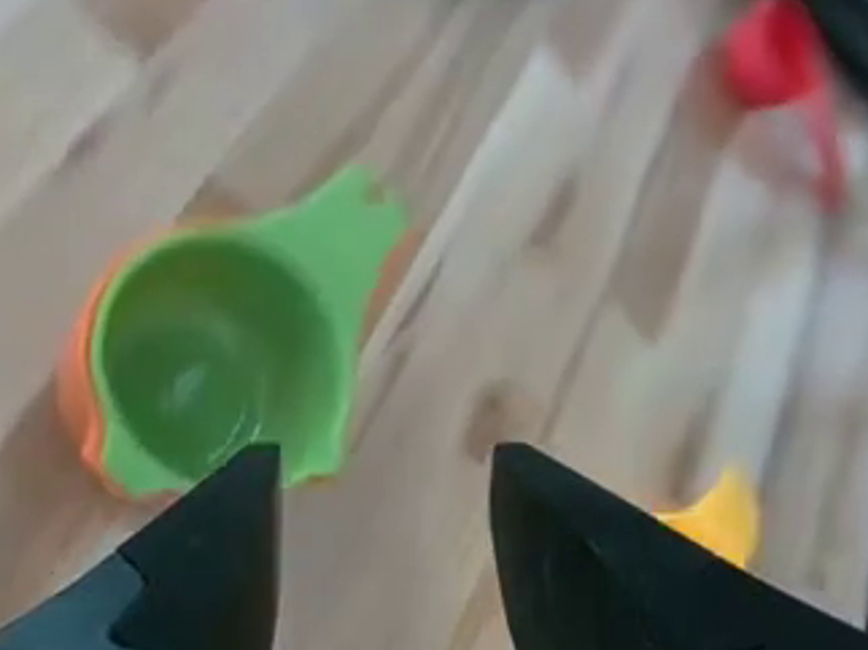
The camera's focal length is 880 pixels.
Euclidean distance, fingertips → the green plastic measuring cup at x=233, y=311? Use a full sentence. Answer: The gap between the jaw tips and the green plastic measuring cup at x=233, y=311 is about 17.5 cm.
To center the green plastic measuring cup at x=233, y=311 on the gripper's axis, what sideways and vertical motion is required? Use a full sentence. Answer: The alignment correction needed for the green plastic measuring cup at x=233, y=311 in the tool frame is 3.8 cm left and 3.3 cm down.
